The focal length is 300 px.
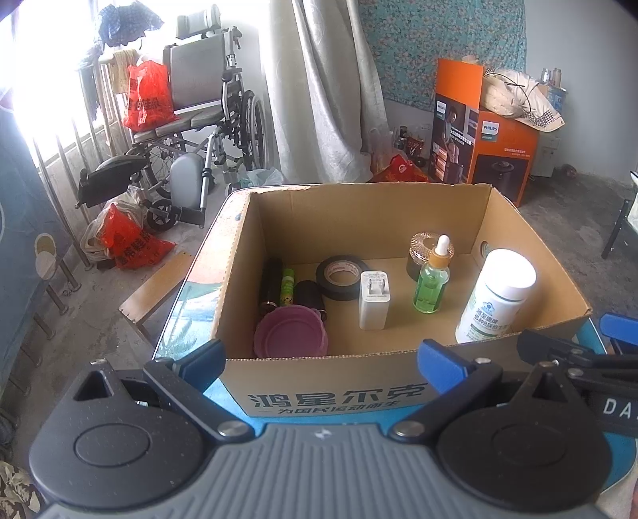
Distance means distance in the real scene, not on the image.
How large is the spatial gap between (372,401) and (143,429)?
0.702 ft

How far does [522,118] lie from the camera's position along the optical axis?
40.55 inches

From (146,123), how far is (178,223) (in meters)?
0.57

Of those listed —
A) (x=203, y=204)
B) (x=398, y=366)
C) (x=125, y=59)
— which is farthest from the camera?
(x=125, y=59)

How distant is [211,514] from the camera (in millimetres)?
34

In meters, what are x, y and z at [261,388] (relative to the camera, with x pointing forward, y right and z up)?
(0.201, -0.043, -0.085)

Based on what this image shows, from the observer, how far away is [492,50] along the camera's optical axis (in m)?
1.36

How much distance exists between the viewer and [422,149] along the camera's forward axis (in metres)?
1.81

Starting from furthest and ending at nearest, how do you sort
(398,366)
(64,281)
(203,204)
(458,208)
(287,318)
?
(64,281)
(203,204)
(458,208)
(287,318)
(398,366)

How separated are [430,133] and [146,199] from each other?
1785 mm

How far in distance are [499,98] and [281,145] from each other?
1.03 metres

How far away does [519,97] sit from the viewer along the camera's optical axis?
1.02m

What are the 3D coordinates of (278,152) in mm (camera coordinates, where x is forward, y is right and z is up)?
(1274, -193, 539)

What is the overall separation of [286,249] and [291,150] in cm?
101.3

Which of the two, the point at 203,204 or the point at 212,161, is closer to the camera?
the point at 203,204

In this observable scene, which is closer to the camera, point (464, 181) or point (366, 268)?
point (366, 268)

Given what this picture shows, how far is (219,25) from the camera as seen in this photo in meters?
1.21

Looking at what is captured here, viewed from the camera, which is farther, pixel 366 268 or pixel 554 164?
pixel 554 164

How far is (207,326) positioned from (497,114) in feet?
4.62

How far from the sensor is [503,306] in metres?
0.23

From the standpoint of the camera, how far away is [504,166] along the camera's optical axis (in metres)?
1.23

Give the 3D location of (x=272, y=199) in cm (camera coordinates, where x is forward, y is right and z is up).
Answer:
(34.3, -5.7, 8.4)

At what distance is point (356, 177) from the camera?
1.37 m
